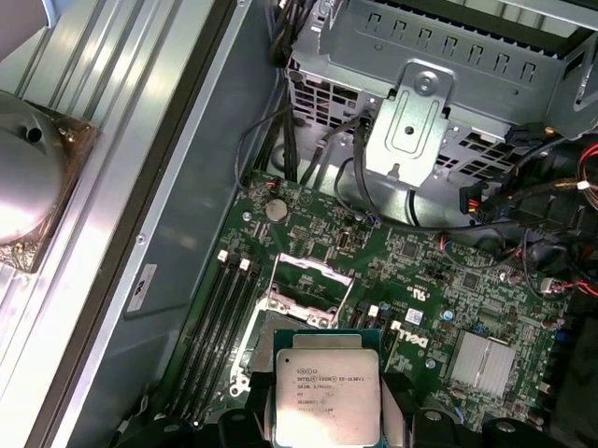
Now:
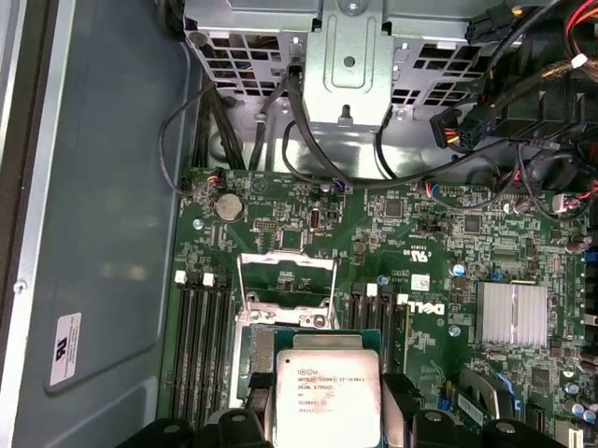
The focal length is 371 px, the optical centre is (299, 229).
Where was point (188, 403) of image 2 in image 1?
[198, 358]
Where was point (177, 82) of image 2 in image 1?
[264, 98]
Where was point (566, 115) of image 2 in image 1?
[566, 220]
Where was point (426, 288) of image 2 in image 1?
[417, 322]
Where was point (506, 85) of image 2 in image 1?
[526, 184]
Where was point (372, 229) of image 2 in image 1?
[387, 261]
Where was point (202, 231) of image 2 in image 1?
[248, 222]
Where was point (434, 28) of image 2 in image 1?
[482, 122]
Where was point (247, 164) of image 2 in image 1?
[299, 178]
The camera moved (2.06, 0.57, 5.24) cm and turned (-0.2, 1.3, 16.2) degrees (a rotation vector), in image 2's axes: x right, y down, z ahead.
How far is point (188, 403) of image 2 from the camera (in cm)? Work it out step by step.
Match in image 1: (198, 358)
Lens distortion: small
With the camera's turn undone = (198, 358) rotated by (0.2, -1.3, -16.2) degrees = (229, 382)
Parallax in x = 229 - 188 = 41 px
Pixels from centre = 229 - 299 = -70 px
Depth = (focal length * move right - pixels from centre * move ahead) / parallax = (371 * 2.06 - (-70) * 5.24) / 41 = (764.26 - (-366.8)) / 41 = 1131.06 / 41 = 27.6 cm
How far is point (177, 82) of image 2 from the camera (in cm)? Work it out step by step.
Match in image 1: (264, 98)
Lens distortion: small
With the camera's turn undone = (264, 98) rotated by (0.2, -1.3, -16.2) degrees = (220, 112)
Parallax in x = 220 - 177 = 43 px
Pixels from centre = 220 - 299 = -79 px
Depth = (focal length * move right - pixels from centre * move ahead) / parallax = (371 * 2.06 - (-79) * 5.24) / 43 = (764.26 - (-413.96)) / 43 = 1178.22 / 43 = 27.4 cm
